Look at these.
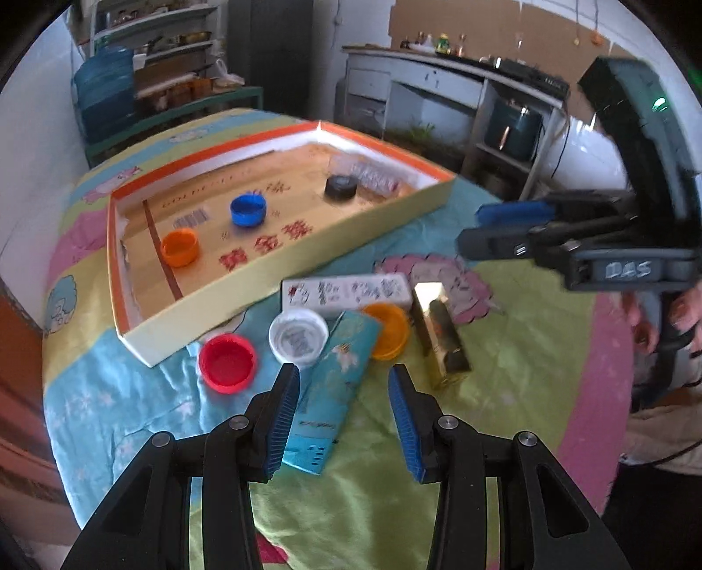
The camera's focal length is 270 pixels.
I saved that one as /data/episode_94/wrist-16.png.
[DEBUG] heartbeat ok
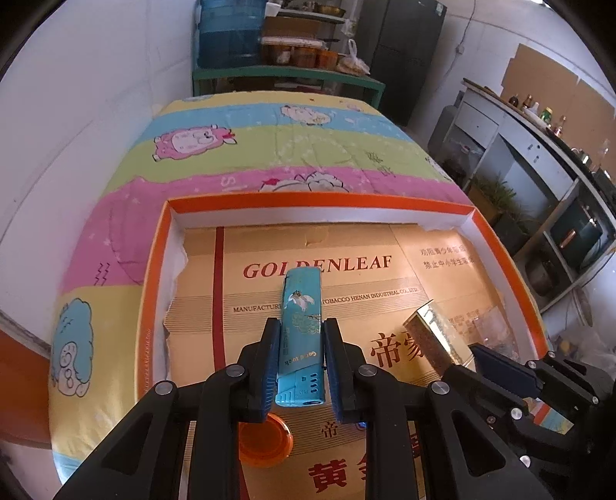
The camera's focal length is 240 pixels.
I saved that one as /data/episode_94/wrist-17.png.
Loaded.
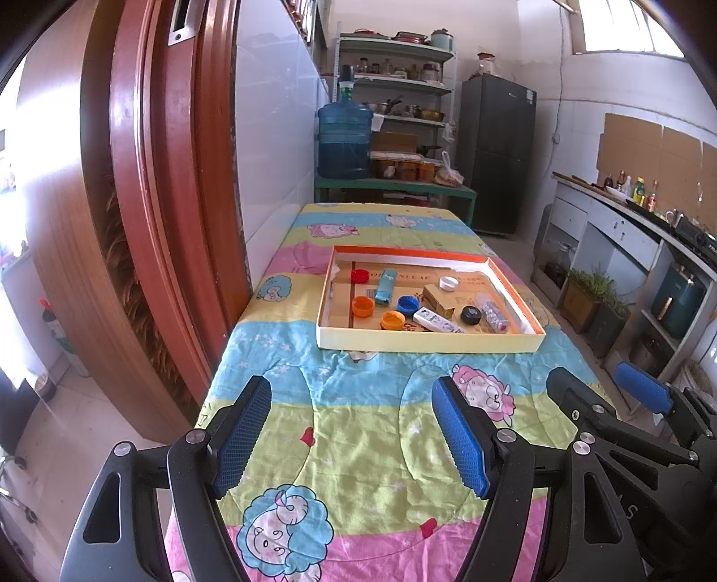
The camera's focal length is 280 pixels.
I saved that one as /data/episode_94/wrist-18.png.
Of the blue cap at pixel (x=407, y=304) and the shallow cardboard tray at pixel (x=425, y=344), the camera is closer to the shallow cardboard tray.
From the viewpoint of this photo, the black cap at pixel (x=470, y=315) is 14.3 in away.
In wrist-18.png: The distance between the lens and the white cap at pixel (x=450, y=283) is 17.2 in.
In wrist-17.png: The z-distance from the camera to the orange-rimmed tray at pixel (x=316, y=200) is 6.8 in.
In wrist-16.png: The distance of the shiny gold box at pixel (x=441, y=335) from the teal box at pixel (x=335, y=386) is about 2.4 in.
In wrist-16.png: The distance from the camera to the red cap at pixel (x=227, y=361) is 5.0 in.
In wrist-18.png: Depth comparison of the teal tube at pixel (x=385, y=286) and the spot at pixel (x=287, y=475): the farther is the teal tube at pixel (x=385, y=286).
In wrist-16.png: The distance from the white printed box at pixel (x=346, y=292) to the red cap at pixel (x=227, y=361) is 3.0 in.
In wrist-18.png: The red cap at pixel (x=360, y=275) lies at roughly 16.8 in from the camera.
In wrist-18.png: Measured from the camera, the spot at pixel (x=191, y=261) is 11.4 in away.
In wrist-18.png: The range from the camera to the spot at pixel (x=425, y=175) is 49.4 in.
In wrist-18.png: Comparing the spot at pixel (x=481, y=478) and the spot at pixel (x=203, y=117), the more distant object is the spot at pixel (x=203, y=117).
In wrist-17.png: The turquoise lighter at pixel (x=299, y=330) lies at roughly 4.7 in from the camera.
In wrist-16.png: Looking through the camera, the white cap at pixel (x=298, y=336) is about 5.4 in away.
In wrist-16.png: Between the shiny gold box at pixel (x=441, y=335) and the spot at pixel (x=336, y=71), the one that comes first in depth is the shiny gold box at pixel (x=441, y=335).
